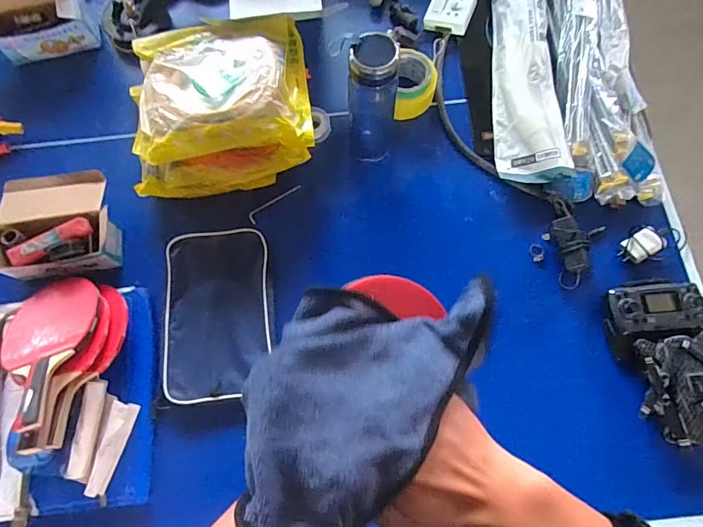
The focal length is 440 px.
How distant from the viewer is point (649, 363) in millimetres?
634

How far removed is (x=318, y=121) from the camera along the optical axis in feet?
2.65

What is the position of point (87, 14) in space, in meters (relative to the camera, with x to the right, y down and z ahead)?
(-0.508, -0.479, 0.838)

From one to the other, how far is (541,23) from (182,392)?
879mm

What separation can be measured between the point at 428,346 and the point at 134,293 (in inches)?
22.64

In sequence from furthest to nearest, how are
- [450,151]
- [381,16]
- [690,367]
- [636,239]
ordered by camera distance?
[381,16]
[450,151]
[636,239]
[690,367]

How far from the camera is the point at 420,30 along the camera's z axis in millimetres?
884

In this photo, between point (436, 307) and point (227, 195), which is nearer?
point (436, 307)

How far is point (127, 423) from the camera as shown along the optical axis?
2.109 ft

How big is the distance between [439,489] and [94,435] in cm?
56.4

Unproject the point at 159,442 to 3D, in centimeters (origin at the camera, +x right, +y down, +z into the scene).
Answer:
(-30.5, 28.4, 69.3)

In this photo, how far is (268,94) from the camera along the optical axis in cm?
67.9

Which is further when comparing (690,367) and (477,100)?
(477,100)

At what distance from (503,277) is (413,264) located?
15.7 centimetres

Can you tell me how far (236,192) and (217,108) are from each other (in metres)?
0.15

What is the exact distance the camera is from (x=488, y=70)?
844mm

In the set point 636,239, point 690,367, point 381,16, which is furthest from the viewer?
point 381,16

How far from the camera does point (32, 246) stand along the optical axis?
2.161 ft

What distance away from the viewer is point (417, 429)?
288 mm

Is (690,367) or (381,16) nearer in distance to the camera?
(690,367)

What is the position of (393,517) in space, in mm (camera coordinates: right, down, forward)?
(27, 164, 284)

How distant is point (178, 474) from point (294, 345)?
22.79 inches

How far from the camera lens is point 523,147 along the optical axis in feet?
2.55
